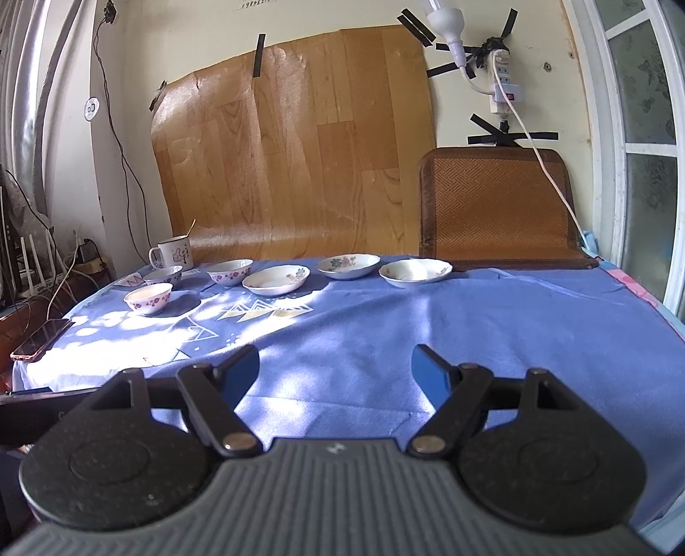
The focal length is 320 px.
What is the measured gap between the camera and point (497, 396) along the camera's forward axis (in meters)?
0.081

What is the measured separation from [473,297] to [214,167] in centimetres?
71.1

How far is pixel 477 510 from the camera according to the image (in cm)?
3.6

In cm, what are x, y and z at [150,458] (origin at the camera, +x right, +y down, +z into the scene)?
(-3.4, 3.5, 4.5)

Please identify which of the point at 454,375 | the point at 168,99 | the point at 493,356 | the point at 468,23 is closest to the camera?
the point at 454,375

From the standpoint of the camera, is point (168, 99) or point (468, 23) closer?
point (468, 23)

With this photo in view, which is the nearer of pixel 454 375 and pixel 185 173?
pixel 454 375

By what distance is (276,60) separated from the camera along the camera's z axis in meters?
0.649

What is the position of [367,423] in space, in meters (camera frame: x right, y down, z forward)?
(0.028, 0.120, 0.236)

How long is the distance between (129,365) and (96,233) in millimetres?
694

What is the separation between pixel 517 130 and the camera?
582mm

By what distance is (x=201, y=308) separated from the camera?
0.487 meters

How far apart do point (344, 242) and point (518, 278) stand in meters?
0.420

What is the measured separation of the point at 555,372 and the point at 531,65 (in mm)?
693

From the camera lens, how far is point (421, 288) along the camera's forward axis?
1.478ft

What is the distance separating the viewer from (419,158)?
26.20 inches

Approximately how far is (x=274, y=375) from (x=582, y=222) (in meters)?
0.762

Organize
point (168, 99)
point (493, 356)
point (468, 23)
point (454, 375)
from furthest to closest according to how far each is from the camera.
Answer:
point (168, 99) → point (468, 23) → point (493, 356) → point (454, 375)

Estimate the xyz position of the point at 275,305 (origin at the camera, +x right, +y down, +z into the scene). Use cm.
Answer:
(-8.6, 4.8, 47.7)

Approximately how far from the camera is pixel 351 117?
0.664m

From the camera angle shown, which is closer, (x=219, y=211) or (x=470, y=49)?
(x=470, y=49)

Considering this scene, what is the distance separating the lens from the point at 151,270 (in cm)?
75.3

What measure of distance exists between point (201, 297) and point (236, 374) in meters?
0.482
